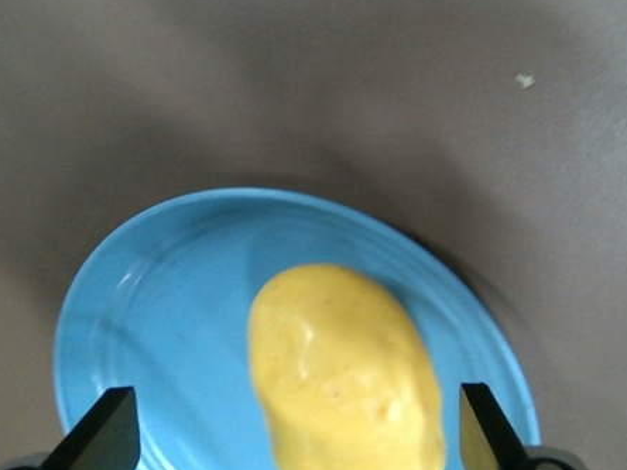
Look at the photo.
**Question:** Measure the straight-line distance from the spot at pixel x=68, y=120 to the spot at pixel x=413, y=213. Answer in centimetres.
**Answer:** Roughly 14.8 cm.

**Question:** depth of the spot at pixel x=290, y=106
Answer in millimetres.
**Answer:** It's about 198 mm away.

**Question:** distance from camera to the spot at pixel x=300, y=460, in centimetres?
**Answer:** It's about 18.0 cm away.

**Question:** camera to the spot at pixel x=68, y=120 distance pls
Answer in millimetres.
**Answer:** Approximately 230 mm.

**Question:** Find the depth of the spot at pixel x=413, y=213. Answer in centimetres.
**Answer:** The depth is 19.6 cm.

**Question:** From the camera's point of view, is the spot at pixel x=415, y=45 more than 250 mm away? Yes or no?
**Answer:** no

